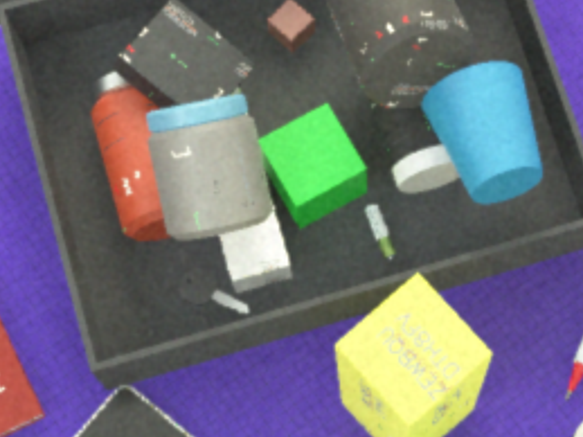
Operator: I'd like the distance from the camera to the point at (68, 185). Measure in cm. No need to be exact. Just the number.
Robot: 129
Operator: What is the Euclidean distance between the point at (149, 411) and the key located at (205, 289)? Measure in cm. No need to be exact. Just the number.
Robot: 10
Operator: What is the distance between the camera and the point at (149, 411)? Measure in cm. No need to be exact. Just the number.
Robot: 122
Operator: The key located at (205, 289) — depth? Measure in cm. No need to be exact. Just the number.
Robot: 125
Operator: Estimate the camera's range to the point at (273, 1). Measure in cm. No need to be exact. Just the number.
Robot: 132
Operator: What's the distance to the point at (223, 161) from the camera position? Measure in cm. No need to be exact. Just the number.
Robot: 115
